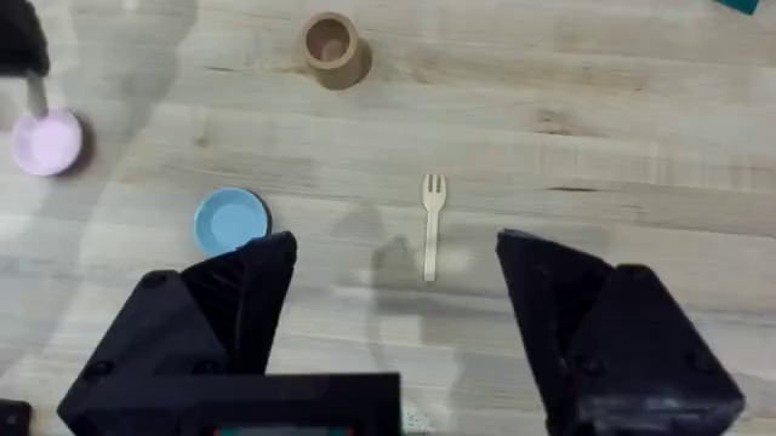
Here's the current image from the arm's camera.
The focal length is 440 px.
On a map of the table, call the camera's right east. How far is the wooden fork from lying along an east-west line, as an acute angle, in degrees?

90

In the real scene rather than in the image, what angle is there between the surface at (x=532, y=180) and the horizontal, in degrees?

0

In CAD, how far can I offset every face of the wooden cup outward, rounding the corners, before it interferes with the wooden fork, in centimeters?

12.2

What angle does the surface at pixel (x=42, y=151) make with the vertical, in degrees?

84

